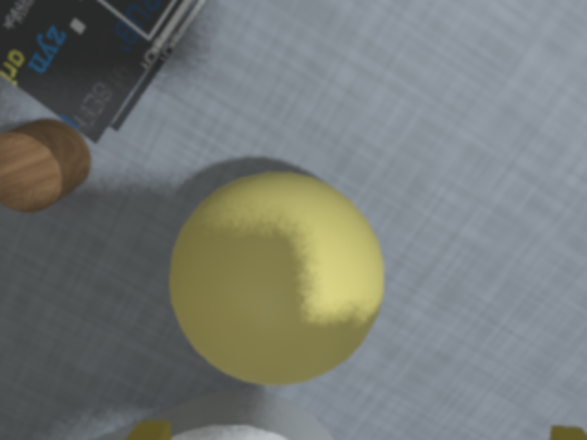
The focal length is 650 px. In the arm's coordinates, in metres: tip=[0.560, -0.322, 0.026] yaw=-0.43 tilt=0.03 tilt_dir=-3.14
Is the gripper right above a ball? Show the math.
Ball: pixel (276, 278)
Going straight down, the gripper lands at: (367, 288)
Gap right in the image ≈ -0.020 m
Gap up in the image ≈ 0.007 m
Image right, in the arm's axes = (cos(yaw), sin(yaw)) = (cos(-0.43), sin(-0.43)) = (0.909, -0.417)
Image up, in the arm's axes = (-sin(yaw), cos(yaw)) = (0.417, 0.909)
Move = gap right × image right + gap up × image up = -0.020 × (0.909, -0.417) + 0.007 × (0.417, 0.909) = (-0.015, 0.015) m
Goal = tip + move = (0.560, -0.322) + (-0.015, 0.015) = (0.545, -0.307) m
Length of the move = √((-0.015)² + 0.015²) = 0.021 m
Lined up (within 0.02 m)? 0.021 ≥ 0.02, so no
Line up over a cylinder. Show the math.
Cylinder: pixel (34, 164)
Going straight down, the gripper lands at: (367, 288)
Gap right in the image ≈ -0.088 m
Gap up in the image ≈ 0.024 m
Image right, in the arm's axes = (cos(yaw), sin(yaw)) = (cos(-0.43), sin(-0.43)) = (0.909, -0.417)
Image up, in the arm's axes = (-sin(yaw), cos(yaw)) = (0.417, 0.909)
Move = gap right × image right + gap up × image up = -0.088 × (0.909, -0.417) + 0.024 × (0.417, 0.909) = (-0.070, 0.059) m
Goal = tip + move = (0.560, -0.322) + (-0.070, 0.059) = (0.490, -0.263) m
Length of the move = √((-0.070)² + 0.059²) = 0.092 m
Lined up already (within 0.02 m)? 0.092 ≥ 0.02, so no
